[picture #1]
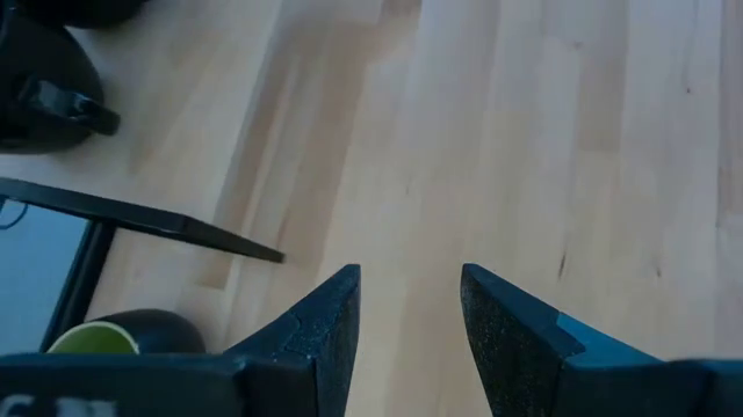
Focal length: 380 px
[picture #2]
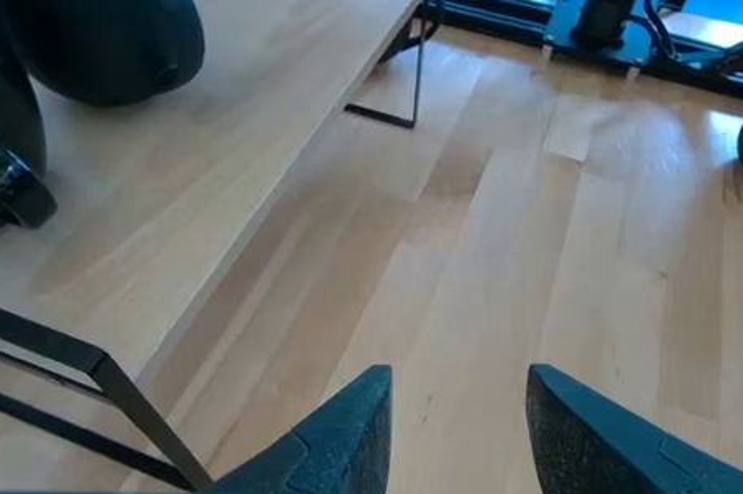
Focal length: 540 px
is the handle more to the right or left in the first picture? left
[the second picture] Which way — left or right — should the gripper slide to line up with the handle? left
